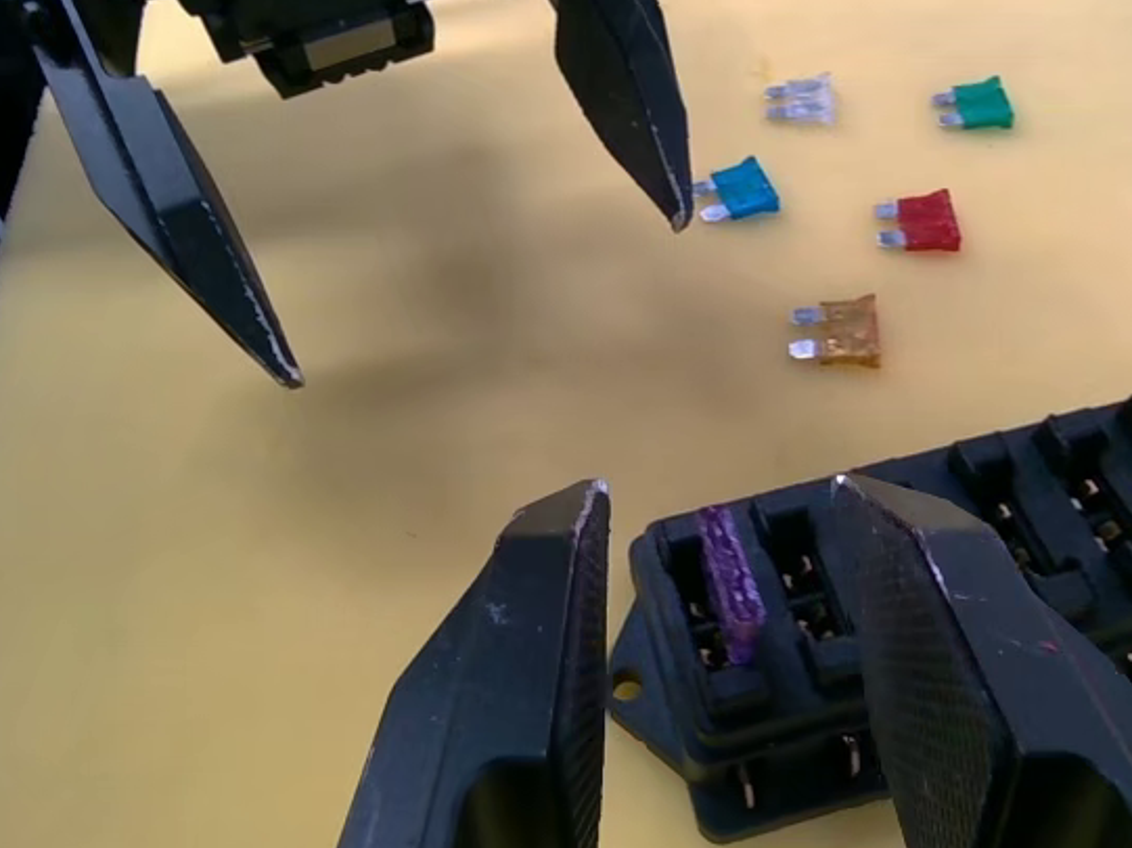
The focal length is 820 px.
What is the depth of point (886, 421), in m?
0.16
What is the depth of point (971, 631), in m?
0.07
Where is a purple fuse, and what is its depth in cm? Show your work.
Pixel: (727, 576)
Opposite edges: (709, 510), (752, 652)
Size in the image = sqrt((752 - 709)**2 + (652 - 510)**2) = 148 px
Real size ~ 2.2 cm
Distance = focal length * real size / size in the image = 820 * 2.2 / 148 = 12.2 cm
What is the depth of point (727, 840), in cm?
11.8
